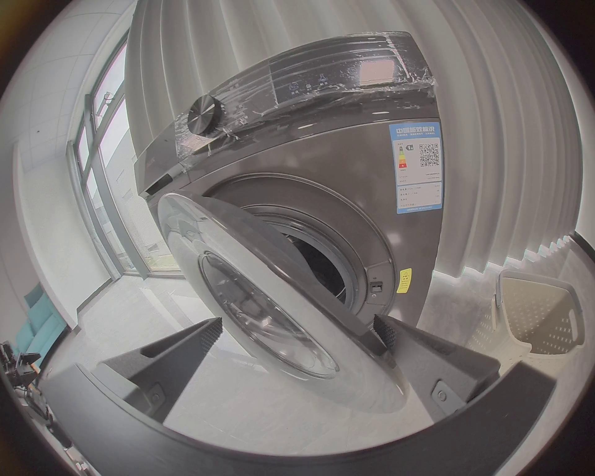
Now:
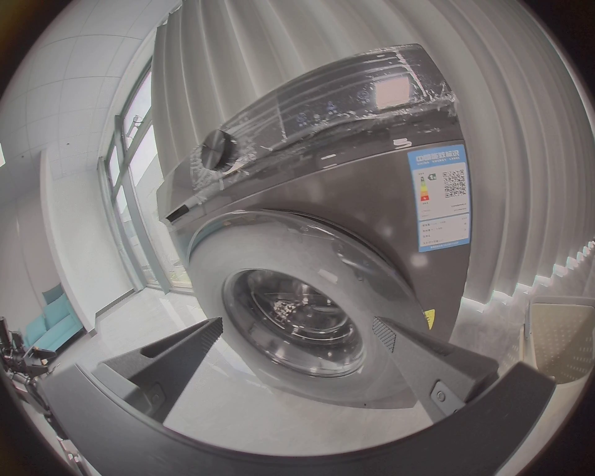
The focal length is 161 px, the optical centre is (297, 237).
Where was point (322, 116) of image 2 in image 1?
[314, 86]
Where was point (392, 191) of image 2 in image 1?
[374, 157]
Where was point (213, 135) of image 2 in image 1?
[202, 100]
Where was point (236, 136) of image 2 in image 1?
[226, 101]
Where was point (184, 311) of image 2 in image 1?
[164, 295]
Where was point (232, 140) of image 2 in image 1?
[222, 106]
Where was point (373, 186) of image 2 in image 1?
[357, 152]
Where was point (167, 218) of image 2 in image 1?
[147, 191]
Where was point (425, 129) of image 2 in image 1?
[405, 106]
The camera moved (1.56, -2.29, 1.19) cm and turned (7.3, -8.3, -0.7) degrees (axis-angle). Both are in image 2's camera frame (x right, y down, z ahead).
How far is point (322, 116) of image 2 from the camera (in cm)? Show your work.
In image 1: (314, 86)
Lens distortion: too large to triangulate
Depth ≈ 13.9 cm
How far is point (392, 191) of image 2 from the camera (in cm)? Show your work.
In image 1: (374, 157)
Lens distortion: too large to triangulate
Depth ≈ 14.7 cm
